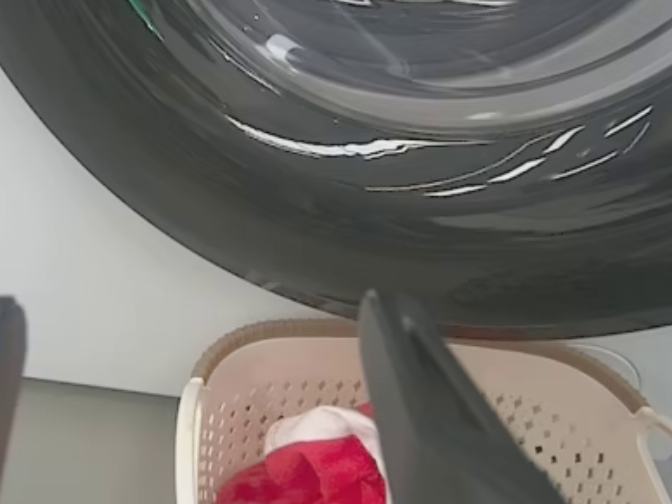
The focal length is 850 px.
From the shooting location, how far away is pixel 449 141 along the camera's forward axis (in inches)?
17.76

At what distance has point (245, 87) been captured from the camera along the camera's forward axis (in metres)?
0.437

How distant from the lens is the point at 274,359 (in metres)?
0.557

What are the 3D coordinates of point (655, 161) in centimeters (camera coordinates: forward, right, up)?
(45.3, 15.7, 4.6)

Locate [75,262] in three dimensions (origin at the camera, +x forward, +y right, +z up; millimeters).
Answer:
(548, -173, -8)

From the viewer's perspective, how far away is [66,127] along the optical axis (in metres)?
0.438

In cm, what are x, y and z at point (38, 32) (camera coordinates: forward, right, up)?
(40.5, -14.9, 11.1)

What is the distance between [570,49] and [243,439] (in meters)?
0.306

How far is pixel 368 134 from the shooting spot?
451 millimetres

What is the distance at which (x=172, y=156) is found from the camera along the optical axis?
44.9 cm

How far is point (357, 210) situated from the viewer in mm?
466

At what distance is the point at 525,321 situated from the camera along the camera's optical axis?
0.458 metres

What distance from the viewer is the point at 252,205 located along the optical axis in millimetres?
461
